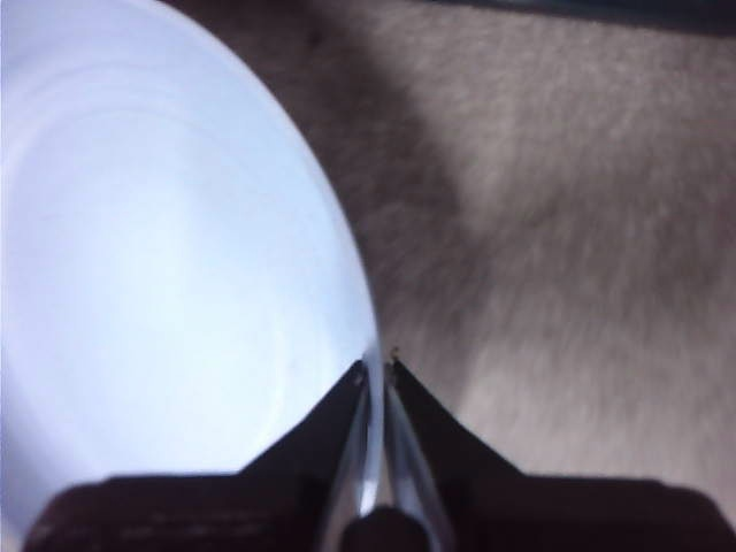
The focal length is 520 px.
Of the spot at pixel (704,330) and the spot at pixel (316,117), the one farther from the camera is the spot at pixel (316,117).
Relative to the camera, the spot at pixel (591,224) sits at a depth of 12.4 centimeters.
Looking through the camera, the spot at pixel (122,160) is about 16.1 centimeters away.
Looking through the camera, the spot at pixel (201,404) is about 17.1 centimeters away.
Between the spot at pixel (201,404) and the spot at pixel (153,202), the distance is 6.7 centimeters.
